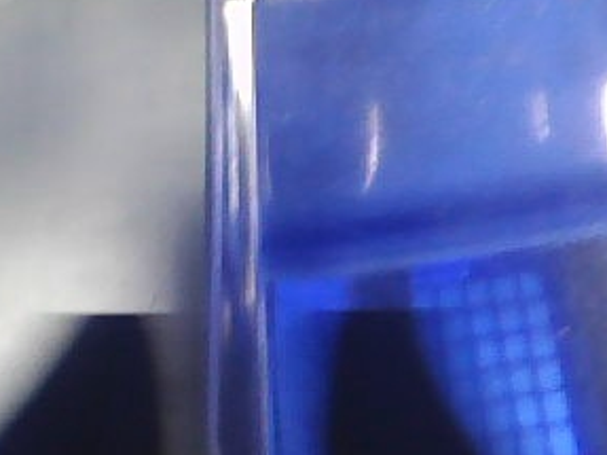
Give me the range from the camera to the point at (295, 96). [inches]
11.1

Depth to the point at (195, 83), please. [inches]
11.4

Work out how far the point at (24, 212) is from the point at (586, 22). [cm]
16.9

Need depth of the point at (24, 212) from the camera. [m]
0.257

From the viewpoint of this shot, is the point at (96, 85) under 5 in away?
no

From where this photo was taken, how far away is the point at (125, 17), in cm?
29.6

